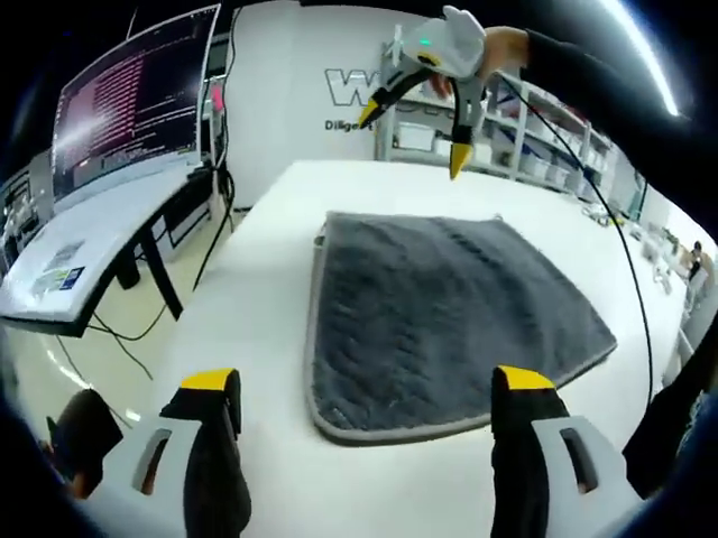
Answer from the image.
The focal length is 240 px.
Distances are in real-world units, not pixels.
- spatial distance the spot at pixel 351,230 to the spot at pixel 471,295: 0.190 meters
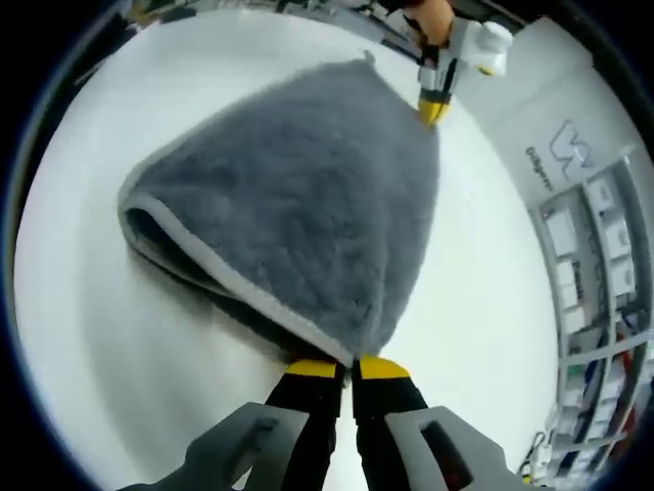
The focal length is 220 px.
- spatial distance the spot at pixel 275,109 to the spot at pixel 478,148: 0.584 meters
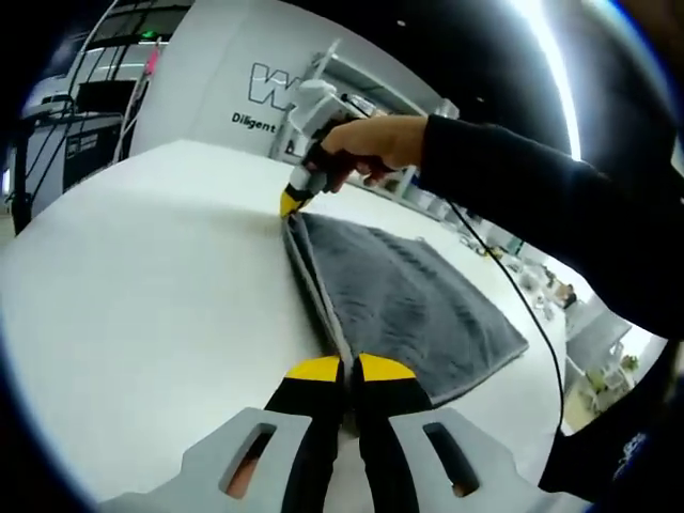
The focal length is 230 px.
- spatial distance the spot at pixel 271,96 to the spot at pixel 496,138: 2.691 meters
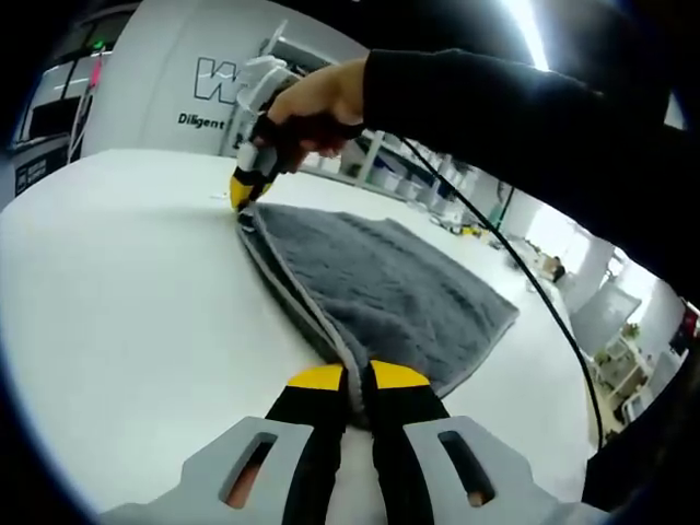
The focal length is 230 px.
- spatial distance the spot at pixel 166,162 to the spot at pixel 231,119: 2.061 meters
